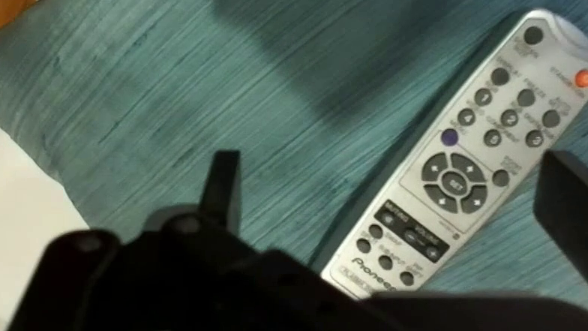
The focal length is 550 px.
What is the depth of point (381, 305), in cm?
9.3
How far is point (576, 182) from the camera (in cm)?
13.9
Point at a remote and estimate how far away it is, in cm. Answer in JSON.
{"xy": [523, 88], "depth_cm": 22.8}
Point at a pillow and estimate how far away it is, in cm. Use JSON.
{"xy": [267, 20], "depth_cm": 24.3}
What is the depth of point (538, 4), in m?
0.240
